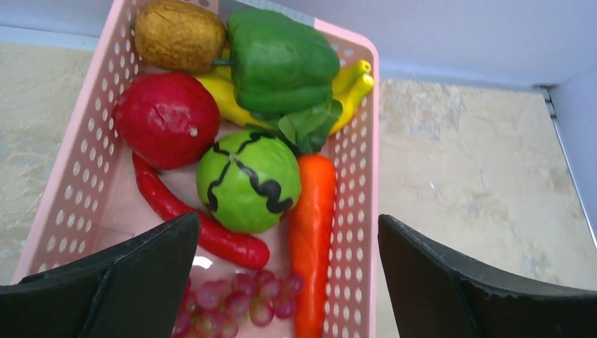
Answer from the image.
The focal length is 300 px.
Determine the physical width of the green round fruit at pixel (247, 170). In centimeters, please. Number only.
7.4

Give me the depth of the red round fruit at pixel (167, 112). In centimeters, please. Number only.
20.5

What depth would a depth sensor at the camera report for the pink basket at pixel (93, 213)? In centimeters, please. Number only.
22.0

